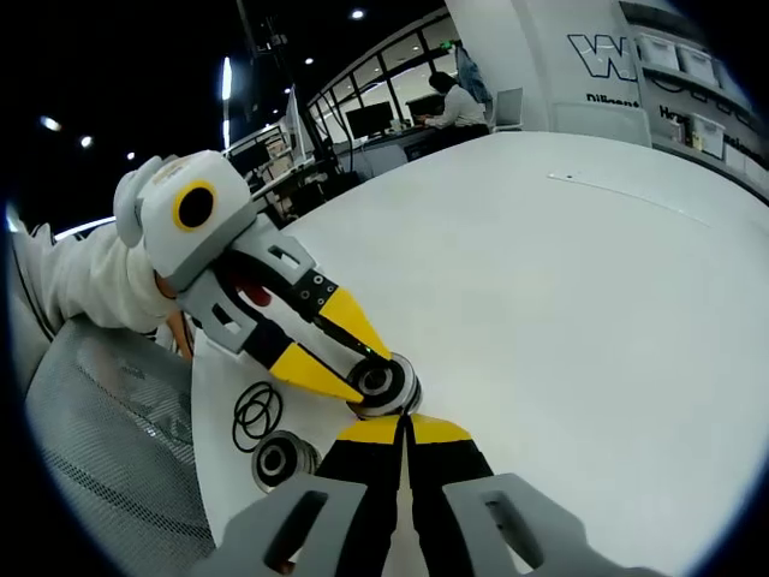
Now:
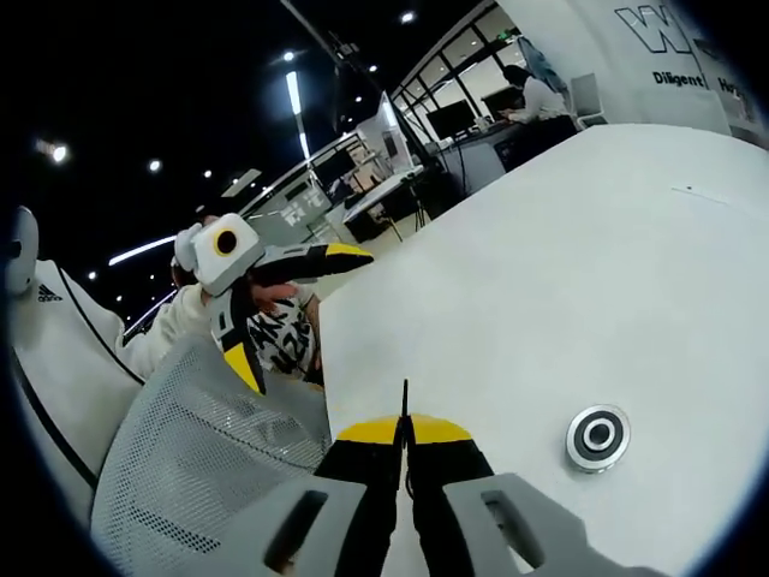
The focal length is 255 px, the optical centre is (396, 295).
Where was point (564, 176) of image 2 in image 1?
[442, 170]
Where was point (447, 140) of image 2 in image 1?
[362, 139]
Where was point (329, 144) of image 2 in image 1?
[250, 135]
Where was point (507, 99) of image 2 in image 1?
[430, 105]
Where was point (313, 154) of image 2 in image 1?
[233, 143]
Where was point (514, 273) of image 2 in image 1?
[356, 249]
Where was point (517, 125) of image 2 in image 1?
[431, 130]
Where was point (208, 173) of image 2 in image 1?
[131, 155]
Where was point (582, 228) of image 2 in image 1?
[433, 211]
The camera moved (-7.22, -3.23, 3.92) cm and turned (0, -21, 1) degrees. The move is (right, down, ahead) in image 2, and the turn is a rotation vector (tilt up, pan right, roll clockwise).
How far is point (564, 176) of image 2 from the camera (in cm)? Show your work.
Match in image 1: (442, 170)
Lens distortion: too large to triangulate
Estimated depth ≈ 39.4 cm
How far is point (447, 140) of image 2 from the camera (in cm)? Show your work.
Match in image 1: (362, 139)
Lens distortion: too large to triangulate
Estimated depth ≈ 241.5 cm
